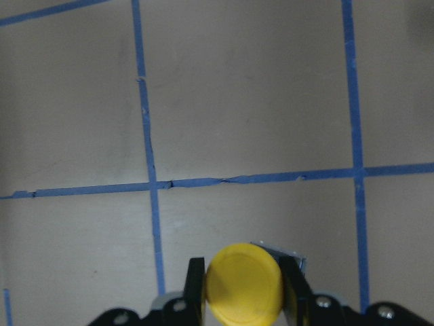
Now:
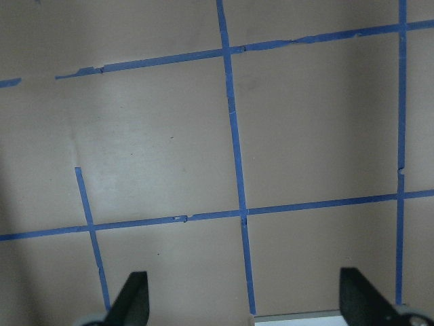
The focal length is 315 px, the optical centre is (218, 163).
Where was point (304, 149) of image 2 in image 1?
hidden
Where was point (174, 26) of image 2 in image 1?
[103, 156]
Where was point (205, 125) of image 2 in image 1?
[131, 262]
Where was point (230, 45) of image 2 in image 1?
[157, 180]
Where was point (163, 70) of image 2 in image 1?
[91, 200]
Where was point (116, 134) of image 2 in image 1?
[44, 260]
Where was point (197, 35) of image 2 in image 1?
[125, 167]
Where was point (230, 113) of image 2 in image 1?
[157, 252]
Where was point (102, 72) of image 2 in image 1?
[34, 196]
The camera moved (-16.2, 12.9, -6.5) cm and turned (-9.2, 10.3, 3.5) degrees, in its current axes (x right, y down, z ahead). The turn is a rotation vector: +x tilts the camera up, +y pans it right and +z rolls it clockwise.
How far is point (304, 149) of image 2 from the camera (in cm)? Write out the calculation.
Match in image 1: hidden, so can't triangulate
Depth by eye ≈ 46.7 cm
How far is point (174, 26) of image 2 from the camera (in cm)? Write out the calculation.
Match in image 1: (103, 156)
Lens distortion: small
With the camera's turn undone = (103, 156) rotated by (9.2, -10.3, -3.5) degrees = (29, 111)
Disparity in x = 29 - 174 = -145 px
Pixels from centre = 29 - 218 = -189 px
Depth = (focal length × move right - pixels from centre × move ahead) / disparity = (315 × (-16.2) - (-189) × (-6.5)) / (-145) = (-5103 - 1228.5) / (-145) = -6331.5 / (-145) = 43.7 cm
